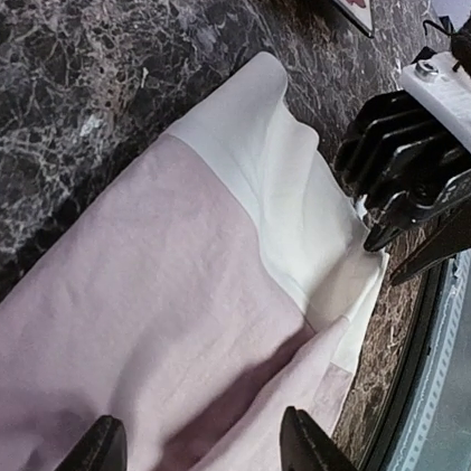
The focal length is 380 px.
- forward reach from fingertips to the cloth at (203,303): 4.0 centimeters
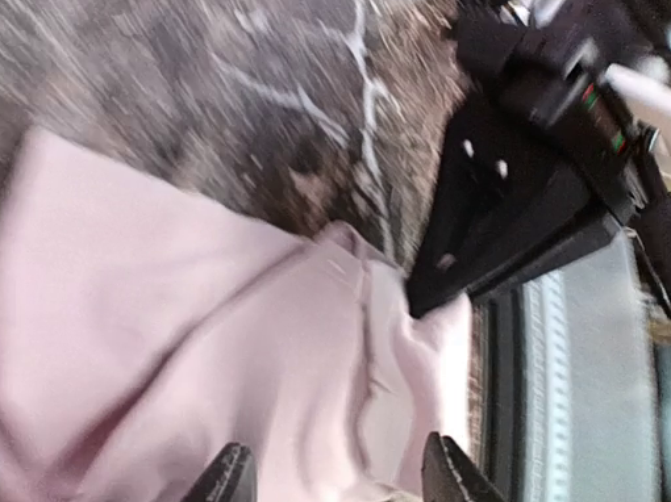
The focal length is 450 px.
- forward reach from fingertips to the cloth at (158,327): 3.0 centimeters
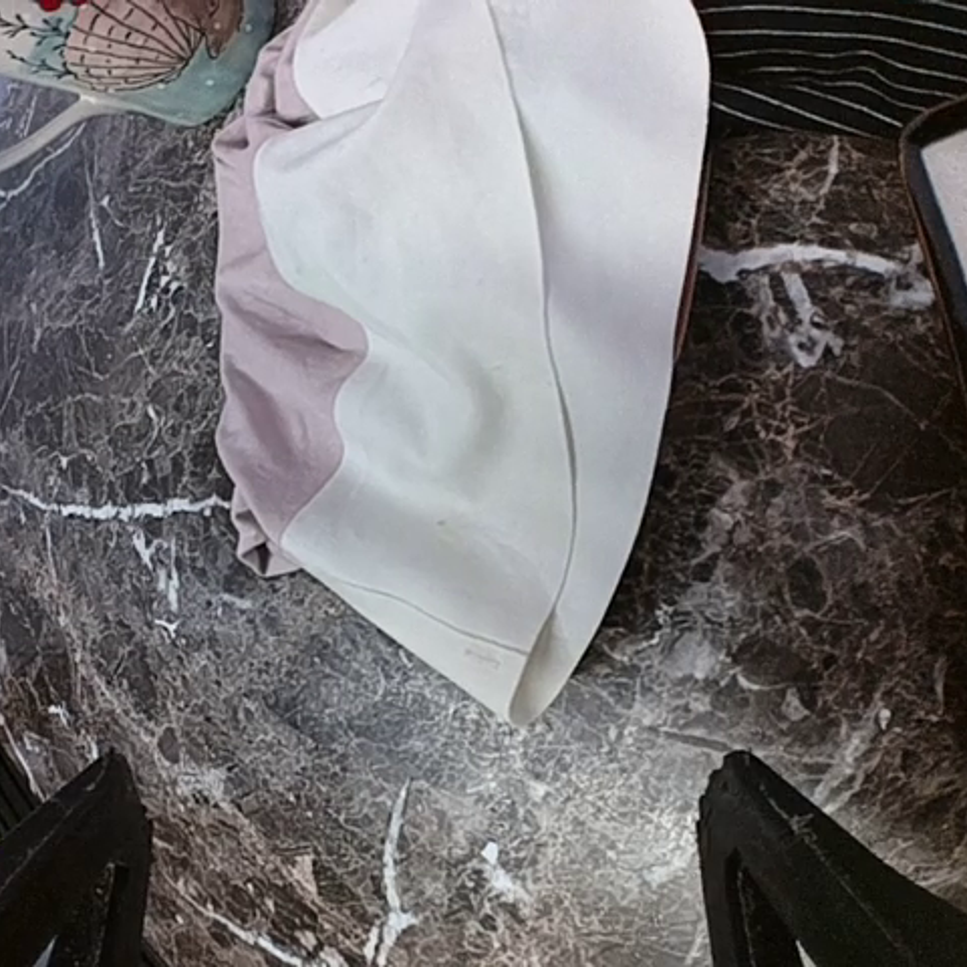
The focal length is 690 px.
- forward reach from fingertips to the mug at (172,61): 20.4 centimeters
